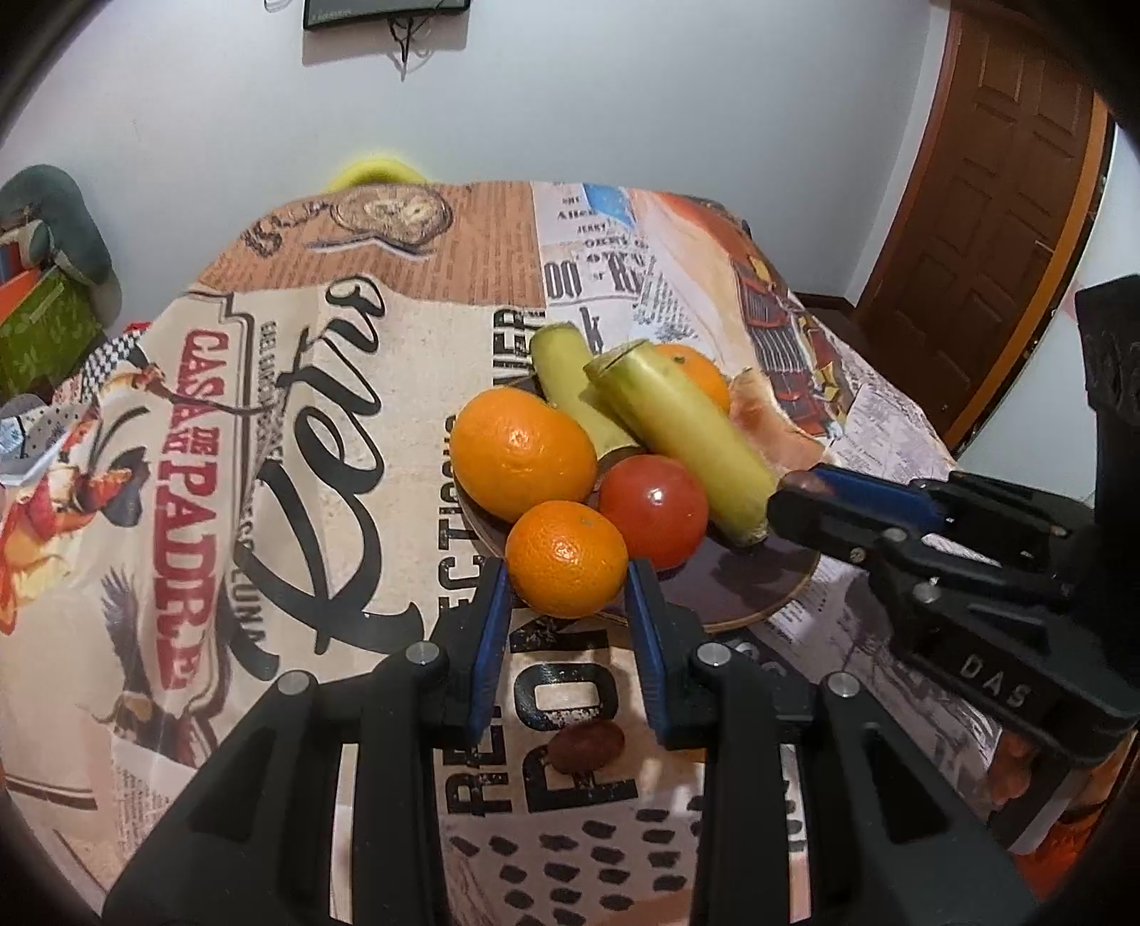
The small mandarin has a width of 35mm.
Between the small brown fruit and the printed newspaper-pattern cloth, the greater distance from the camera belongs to the printed newspaper-pattern cloth.
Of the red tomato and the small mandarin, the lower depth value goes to the small mandarin.
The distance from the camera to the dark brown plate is 169mm.
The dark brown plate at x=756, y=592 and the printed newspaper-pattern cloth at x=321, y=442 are 222mm apart.
